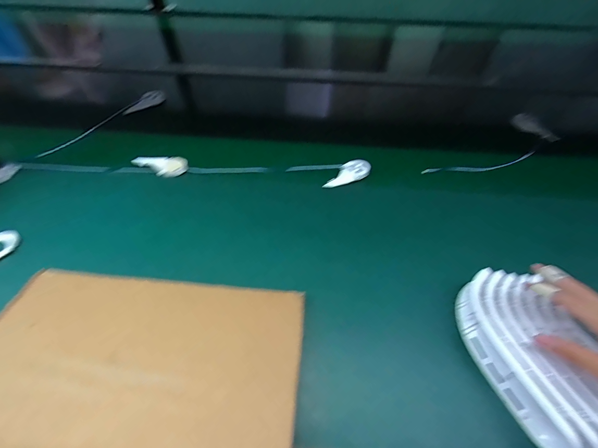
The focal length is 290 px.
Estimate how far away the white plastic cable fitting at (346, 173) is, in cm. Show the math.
Opposite edges: (322, 186), (370, 171)
Physical span ~ 9.8 cm
Span in the image = sqrt((370 - 322)**2 + (186 - 171)**2) = 50 px
Depth = focal length * physical span / span in the image = 290 * 9.8 / 50 = 56.8 cm
